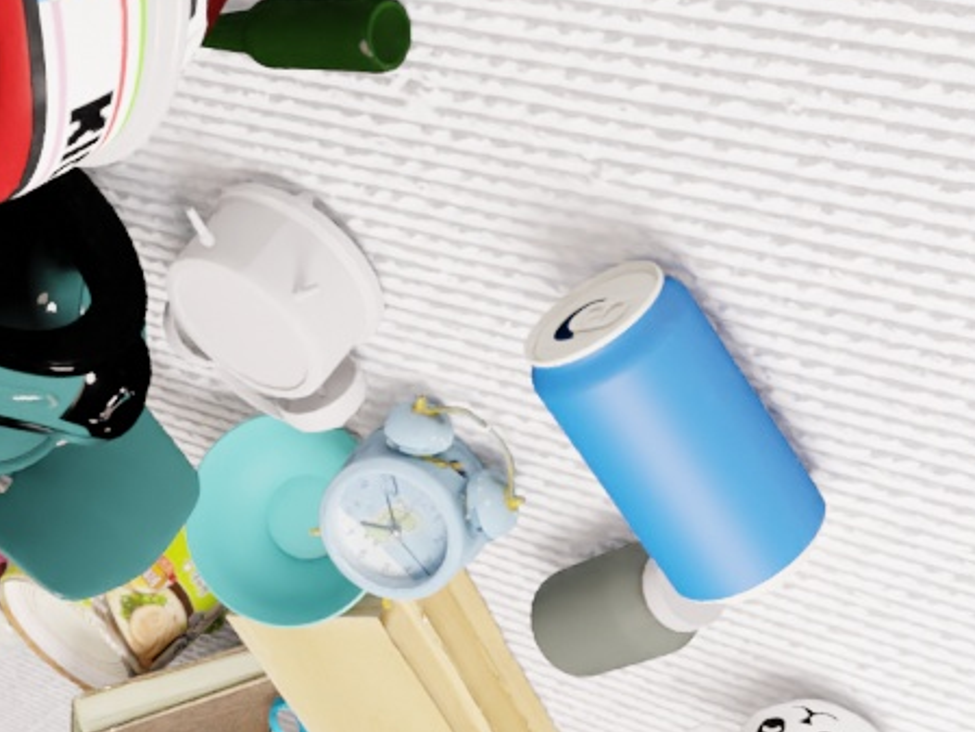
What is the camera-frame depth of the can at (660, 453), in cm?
88.2
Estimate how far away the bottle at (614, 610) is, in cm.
101.6
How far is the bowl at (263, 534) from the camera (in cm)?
114.1
